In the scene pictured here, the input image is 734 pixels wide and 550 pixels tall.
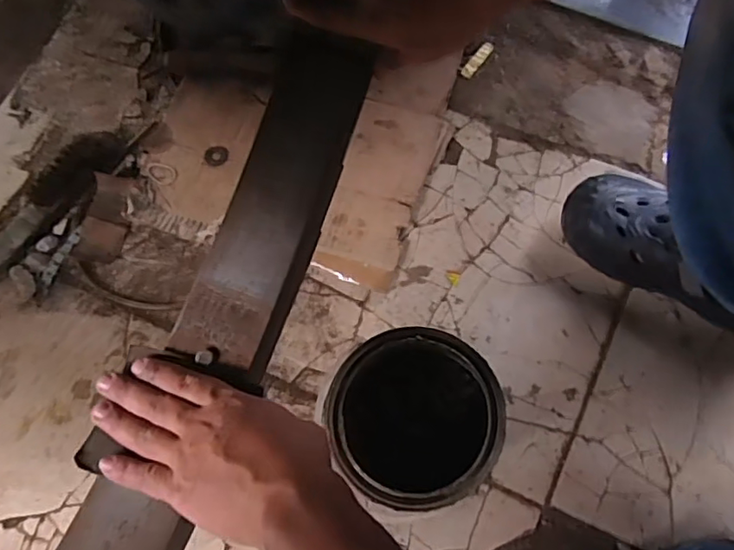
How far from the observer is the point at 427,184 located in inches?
28.37

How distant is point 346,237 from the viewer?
69.3 cm

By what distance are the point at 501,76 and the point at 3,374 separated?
70.0 cm

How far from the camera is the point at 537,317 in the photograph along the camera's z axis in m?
0.646

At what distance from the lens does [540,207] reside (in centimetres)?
68.6

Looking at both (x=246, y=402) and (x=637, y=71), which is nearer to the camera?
(x=246, y=402)

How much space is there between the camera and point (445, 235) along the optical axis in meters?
0.694

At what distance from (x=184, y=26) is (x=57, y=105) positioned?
0.194 m

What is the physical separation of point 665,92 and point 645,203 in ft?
0.658

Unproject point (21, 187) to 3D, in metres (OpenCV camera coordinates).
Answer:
(-0.427, -0.109, 0.754)

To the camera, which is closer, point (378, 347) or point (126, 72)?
point (378, 347)

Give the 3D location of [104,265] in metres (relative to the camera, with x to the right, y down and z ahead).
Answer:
(-0.310, -0.011, 0.712)

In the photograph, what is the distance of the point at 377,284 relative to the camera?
0.681 metres

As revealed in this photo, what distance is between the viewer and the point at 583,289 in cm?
64.6

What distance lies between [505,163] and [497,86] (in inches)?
4.48

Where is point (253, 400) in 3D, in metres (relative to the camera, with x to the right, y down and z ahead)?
(-0.073, 0.082, 0.382)

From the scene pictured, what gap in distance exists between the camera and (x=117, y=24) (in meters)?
0.791

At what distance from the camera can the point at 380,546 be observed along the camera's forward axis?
0.294m

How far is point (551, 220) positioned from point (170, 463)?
19.57 inches

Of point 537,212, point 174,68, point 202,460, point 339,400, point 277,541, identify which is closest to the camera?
point 277,541

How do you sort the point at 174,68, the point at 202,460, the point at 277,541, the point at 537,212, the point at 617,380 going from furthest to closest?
1. the point at 174,68
2. the point at 537,212
3. the point at 617,380
4. the point at 202,460
5. the point at 277,541

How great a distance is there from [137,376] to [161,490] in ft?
0.266

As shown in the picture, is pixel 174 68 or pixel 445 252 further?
pixel 174 68
